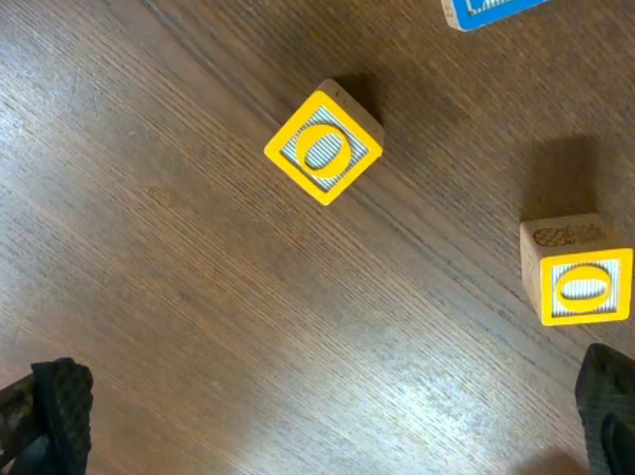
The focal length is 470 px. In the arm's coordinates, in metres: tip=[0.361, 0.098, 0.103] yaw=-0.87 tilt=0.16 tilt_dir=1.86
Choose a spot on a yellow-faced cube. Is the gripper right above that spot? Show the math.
Yellow-faced cube: pixel (323, 147)
Where the gripper would land: (355, 197)
Gap right in the picture ≈ -0.010 m
Gap up in the picture ≈ 0.029 m
Picture right, in the arm's axes = (cos(yaw), sin(yaw)) = (cos(-0.87), sin(-0.87)) = (0.645, -0.764)
Picture up, in the arm's axes = (-sin(yaw), cos(yaw)) = (0.764, 0.645)
Move = gap right · picture right + gap up · picture up = -0.010 · (0.645, -0.764) + 0.029 · (0.764, 0.645) = (0.016, 0.026) m
Target = tip + move = (0.361, 0.098) + (0.016, 0.026) = (0.377, 0.124) m
Length of the move = √(0.016² + 0.026²) = 0.031 m
Lined up (within 0.02 m)? 0.031 ≥ 0.02, so no
